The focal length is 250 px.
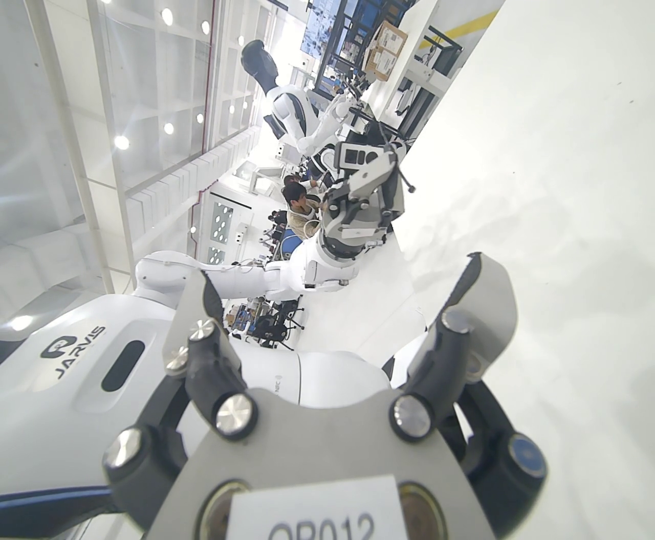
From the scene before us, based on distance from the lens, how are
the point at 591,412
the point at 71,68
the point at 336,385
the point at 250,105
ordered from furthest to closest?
1. the point at 250,105
2. the point at 71,68
3. the point at 336,385
4. the point at 591,412

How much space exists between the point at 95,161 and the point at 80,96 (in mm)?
739

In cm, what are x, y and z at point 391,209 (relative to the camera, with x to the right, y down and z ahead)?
(5.6, -4.5, 21.9)

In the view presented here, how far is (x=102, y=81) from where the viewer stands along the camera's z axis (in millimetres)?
2638

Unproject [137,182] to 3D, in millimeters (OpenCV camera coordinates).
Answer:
(-3561, -1368, 4143)

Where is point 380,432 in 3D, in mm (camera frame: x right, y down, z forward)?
(12, 42, 55)

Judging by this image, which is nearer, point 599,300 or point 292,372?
point 599,300

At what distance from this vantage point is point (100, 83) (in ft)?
8.554

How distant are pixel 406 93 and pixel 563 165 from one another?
2.924 metres

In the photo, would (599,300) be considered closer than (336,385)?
Yes

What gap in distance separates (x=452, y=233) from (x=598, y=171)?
149 millimetres

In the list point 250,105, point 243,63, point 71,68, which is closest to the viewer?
point 243,63

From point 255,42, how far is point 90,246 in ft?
14.119

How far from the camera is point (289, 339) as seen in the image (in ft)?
13.620

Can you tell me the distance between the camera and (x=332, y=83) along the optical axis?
209.2 cm

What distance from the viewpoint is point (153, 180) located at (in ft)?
14.532

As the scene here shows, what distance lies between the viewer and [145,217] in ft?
13.869

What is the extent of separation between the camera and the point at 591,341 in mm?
160

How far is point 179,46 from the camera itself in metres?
3.840

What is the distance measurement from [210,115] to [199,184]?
1.509 metres

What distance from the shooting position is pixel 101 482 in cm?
26.8

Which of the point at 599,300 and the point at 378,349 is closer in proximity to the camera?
the point at 599,300

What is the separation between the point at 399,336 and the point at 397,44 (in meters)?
1.715
